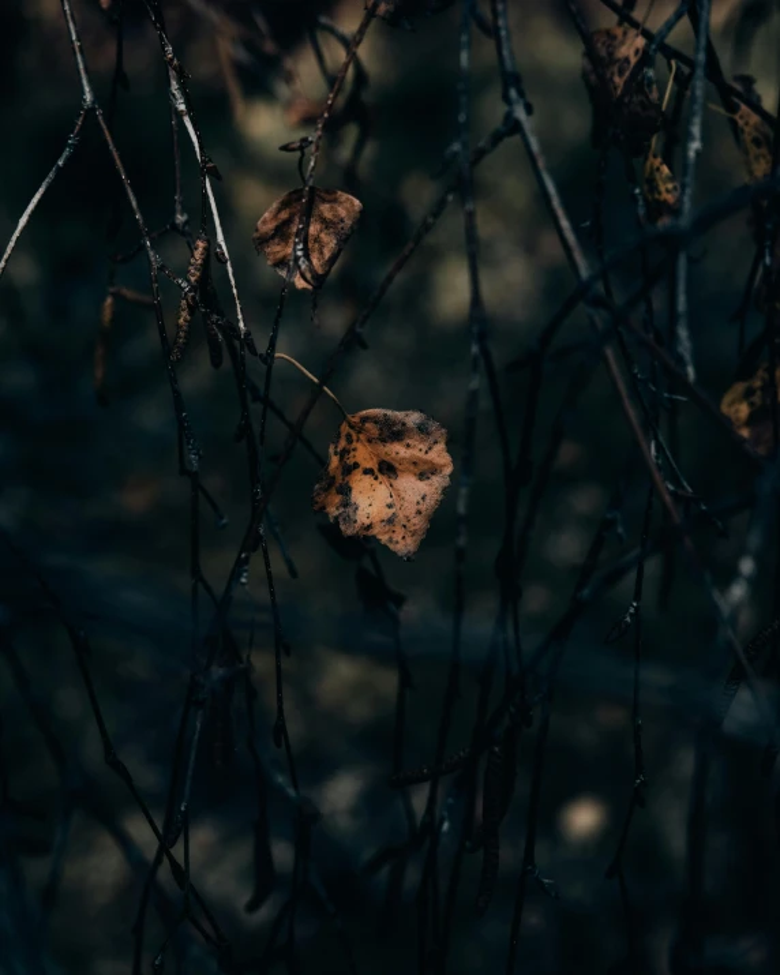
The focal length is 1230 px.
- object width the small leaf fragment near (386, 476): 3.5 cm
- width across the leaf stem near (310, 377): 0.1 cm
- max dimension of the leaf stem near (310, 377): 2.4 cm
